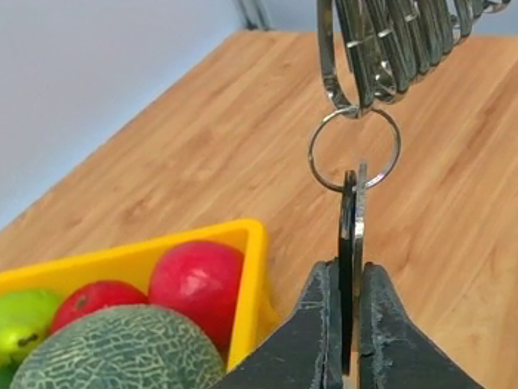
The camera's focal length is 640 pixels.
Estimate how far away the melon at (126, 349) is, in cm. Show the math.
Actual size ≈ 9.7 cm
Edges: (36, 349), (216, 349)
Apparent size = 216 - 36 = 180 px
Depth = focal length · actual size / apparent size = 640 · 9.7 / 180 = 34.5 cm
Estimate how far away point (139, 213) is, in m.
0.645
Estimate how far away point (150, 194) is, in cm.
66.5
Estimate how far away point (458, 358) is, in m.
0.419
